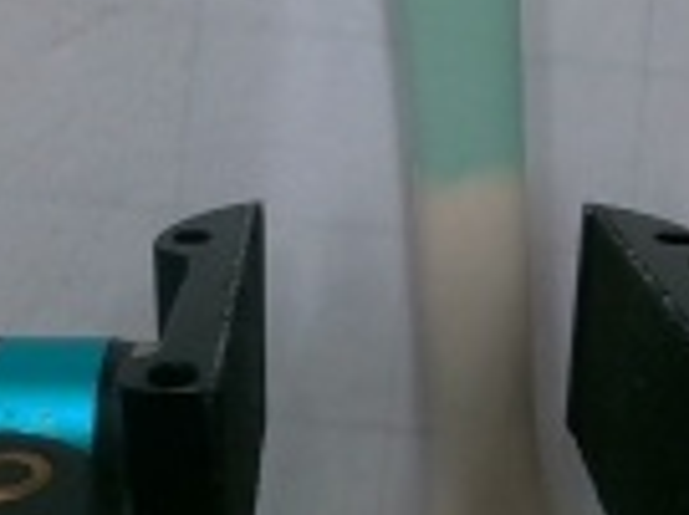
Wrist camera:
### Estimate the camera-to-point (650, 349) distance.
approximately 84 mm

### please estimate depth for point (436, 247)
approximately 117 mm

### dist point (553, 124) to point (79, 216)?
approximately 51 mm

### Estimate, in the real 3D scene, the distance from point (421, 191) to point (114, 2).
approximately 37 mm

